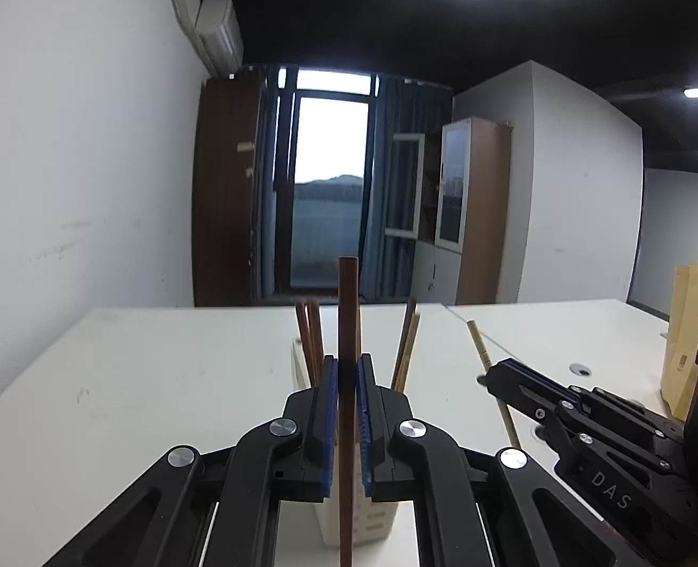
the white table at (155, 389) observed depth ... 50 cm
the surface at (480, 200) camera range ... 227 cm
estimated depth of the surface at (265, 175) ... 300 cm
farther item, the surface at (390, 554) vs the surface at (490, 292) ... The surface at (490, 292)
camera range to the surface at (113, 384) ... 47 cm
